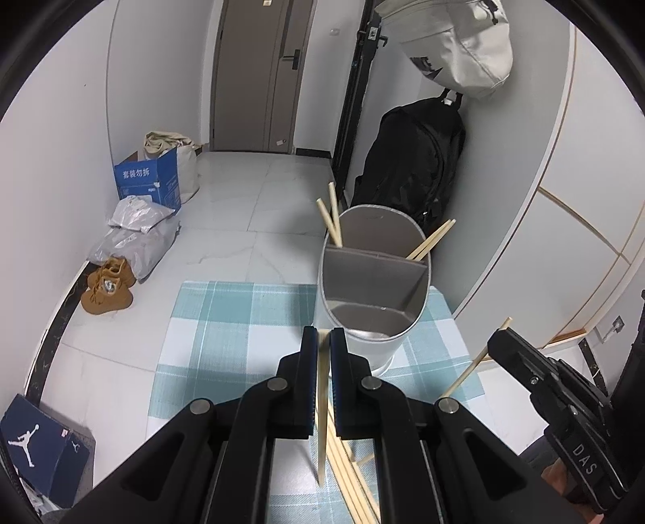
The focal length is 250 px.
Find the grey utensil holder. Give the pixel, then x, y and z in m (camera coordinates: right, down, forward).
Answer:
(375, 290), at (0.057, 0.017, 0.262)

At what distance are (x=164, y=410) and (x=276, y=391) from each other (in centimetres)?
24.1

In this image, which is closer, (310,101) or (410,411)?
(410,411)

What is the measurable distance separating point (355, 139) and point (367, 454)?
54.63 inches

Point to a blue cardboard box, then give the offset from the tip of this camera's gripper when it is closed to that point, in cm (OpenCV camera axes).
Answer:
(147, 181), offset (-84.4, -48.6, 79.5)

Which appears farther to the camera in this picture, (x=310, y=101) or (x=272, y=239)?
(x=310, y=101)

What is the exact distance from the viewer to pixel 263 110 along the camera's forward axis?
1.92 metres

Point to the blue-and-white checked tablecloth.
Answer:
(226, 323)

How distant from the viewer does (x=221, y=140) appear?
2081 mm

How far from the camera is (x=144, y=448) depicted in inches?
1.67

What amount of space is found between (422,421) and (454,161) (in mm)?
479

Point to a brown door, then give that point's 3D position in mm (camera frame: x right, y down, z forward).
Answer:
(258, 73), at (-574, -1830, 1645)

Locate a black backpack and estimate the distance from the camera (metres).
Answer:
(411,161), 0.393 metres

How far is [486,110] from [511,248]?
268mm

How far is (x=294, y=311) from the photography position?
1.167 ft

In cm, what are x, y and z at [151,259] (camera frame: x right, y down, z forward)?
(-70.6, -6.6, 85.6)

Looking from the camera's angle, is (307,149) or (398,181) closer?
(398,181)

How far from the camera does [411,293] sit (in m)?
0.25

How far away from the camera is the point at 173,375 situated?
0.24 metres

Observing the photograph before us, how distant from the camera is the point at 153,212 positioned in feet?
3.06

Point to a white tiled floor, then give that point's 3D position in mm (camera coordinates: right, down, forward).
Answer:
[258,202], at (-384, -442, 1429)

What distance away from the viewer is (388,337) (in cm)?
22.7

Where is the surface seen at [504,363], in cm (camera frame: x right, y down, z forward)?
(10.2, 5.0, 10.5)
